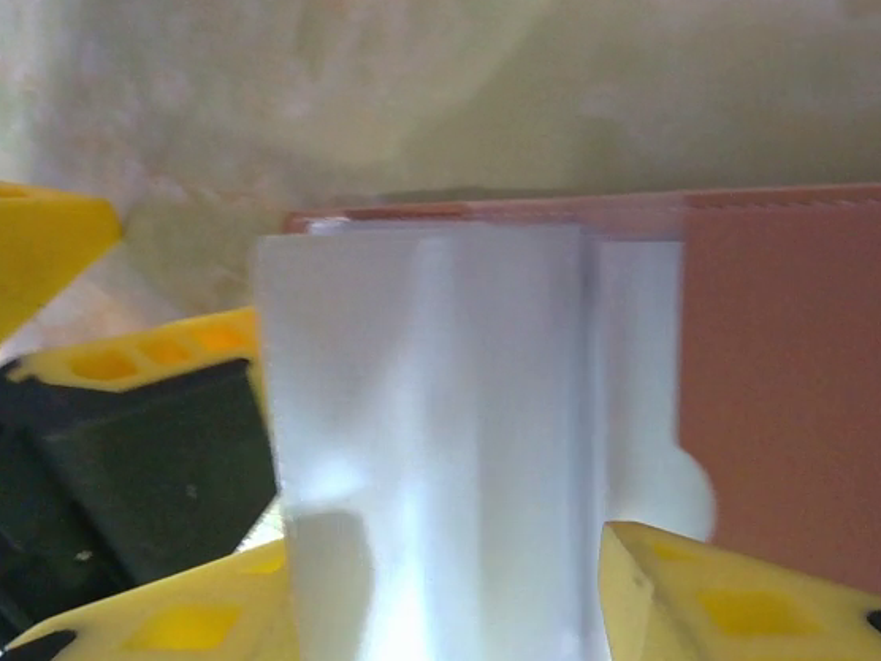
Q: Would a 20 mm advance of the TCP along its approach vector fall short of the holder seen at (816, 378)?
A: nope
Q: Before grasping the holder seen at (816, 378), what lateral and vertical alignment move is needed? Tell me briefly.
A: 52 mm right and 25 mm up, roughly.
